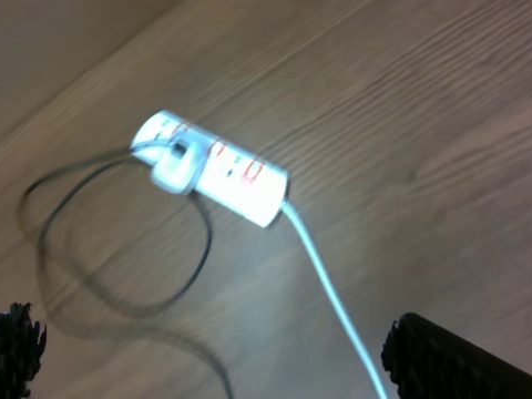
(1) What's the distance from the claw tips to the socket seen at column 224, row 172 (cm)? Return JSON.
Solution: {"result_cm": 34.4}
